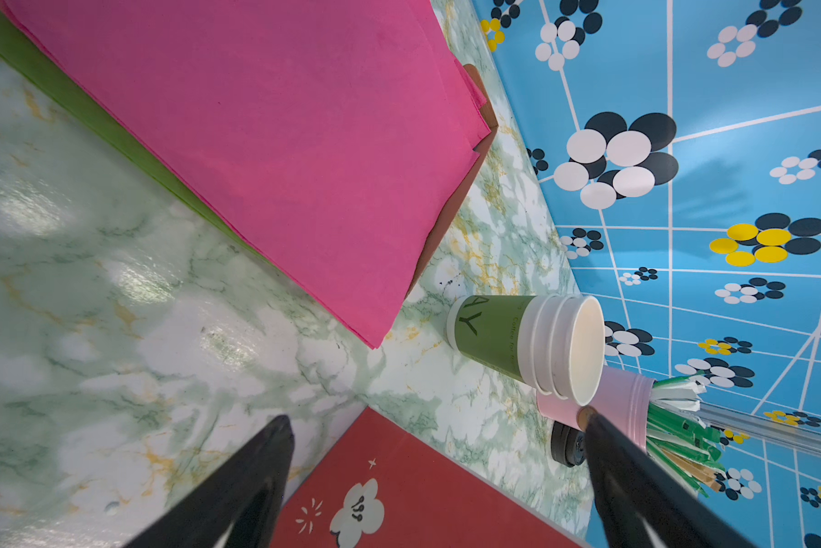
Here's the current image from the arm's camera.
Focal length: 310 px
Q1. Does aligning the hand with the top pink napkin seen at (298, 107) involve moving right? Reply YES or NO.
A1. NO.

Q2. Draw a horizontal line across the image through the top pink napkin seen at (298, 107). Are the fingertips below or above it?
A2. The fingertips appear below the top pink napkin seen at (298, 107) in the image.

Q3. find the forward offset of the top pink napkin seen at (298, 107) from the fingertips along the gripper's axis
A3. 124 millimetres along the approach axis.

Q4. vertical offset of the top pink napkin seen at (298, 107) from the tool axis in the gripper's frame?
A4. Shift 81 millimetres up.

